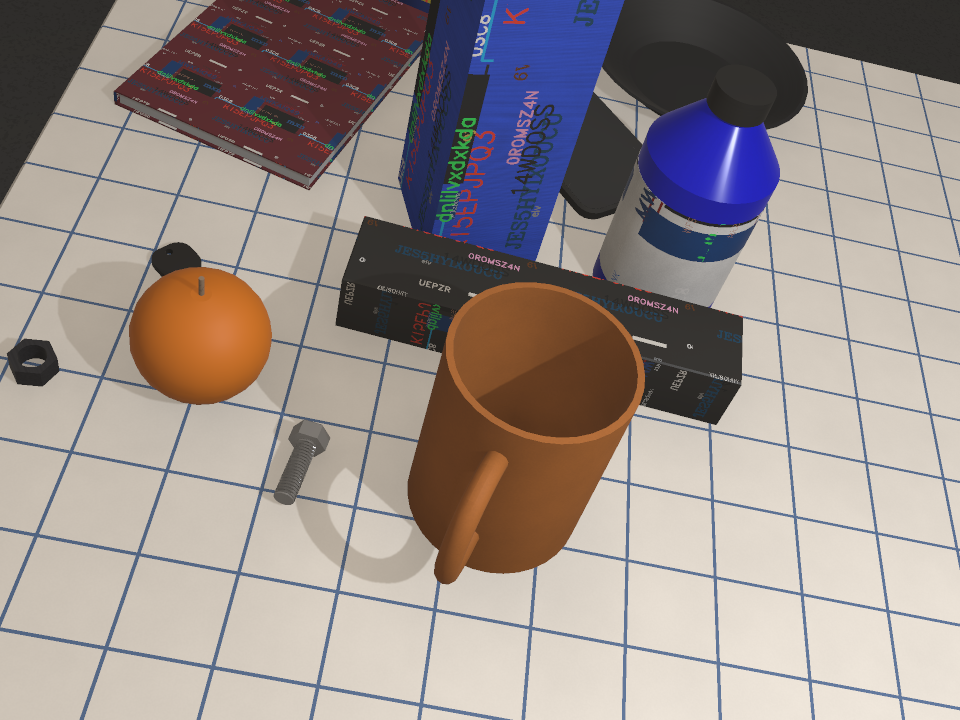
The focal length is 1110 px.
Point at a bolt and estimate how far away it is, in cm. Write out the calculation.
Location: (300, 458)
Edge pixels: (277, 501), (316, 423)
Size in pixels = √((316 - 277)² + (501 - 423)²) = 87 px
Physical size ≈ 4.0 cm
Depth = focal length × physical size / size in pixels = 1110 × 4.0 / 87 = 51.0 cm
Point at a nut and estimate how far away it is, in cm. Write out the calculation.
Location: (32, 352)
Edge pixels: (23, 340), (43, 385)
Size in pixels = √((43 - 23)² + (385 - 340)²) = 49 px
Physical size ≈ 2.4 cm
Depth = focal length × physical size / size in pixels = 1110 × 2.4 / 49 = 54.4 cm
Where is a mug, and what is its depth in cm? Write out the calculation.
Location: (530, 386)
Edge pixels: (488, 572), (565, 288)
Size in pixels = √((565 - 488)² + (572 - 288)²) = 294 px
Physical size ≈ 13.1 cm
Depth = focal length × physical size / size in pixels = 1110 × 13.1 / 294 = 49.5 cm
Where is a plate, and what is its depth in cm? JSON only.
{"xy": [691, 51], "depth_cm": 77.6}
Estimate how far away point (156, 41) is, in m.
0.677
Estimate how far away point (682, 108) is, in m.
0.549
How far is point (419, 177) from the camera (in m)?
0.595
